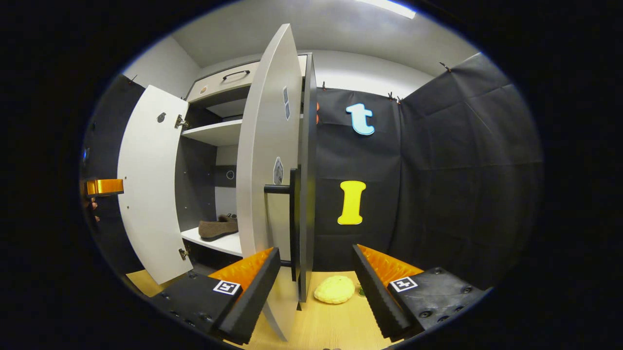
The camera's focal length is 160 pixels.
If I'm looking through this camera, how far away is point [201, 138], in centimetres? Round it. 52 centimetres
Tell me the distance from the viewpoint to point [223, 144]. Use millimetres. 659 millimetres
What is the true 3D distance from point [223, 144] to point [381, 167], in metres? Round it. 0.93 metres
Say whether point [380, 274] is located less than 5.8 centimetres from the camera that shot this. no
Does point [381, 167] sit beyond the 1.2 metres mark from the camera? no
